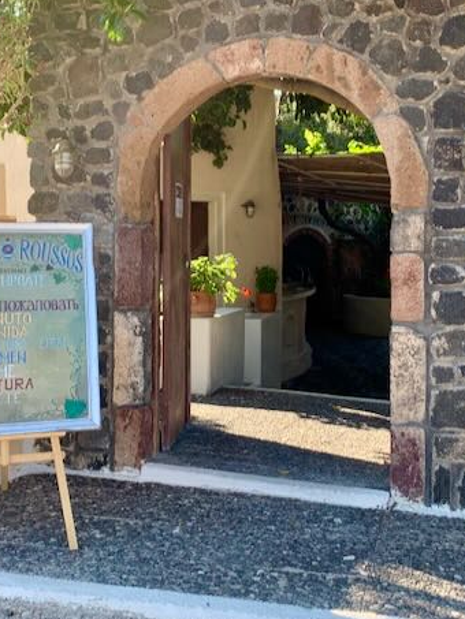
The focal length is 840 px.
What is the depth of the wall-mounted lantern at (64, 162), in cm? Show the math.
Edges: (60, 137), (66, 181)
Actual size ~ 26.0 cm
Size in the image = sqrt((66 - 60)**2 + (181 - 137)**2) = 44 px
Distance = focal length * actual size / size in the image = 840 * 26.0 / 44 = 496.4 cm
